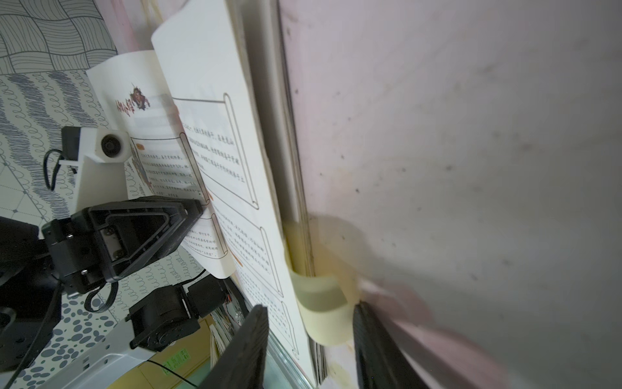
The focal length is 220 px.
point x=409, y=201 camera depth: 6.0 centimeters.
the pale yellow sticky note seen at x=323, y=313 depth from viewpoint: 9.3 centimeters.
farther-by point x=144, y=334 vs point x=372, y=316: 25.9 centimeters.
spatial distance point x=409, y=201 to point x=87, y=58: 72.5 centimeters.
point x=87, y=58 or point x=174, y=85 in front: Point x=174, y=85.
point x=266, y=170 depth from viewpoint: 9.6 centimeters.
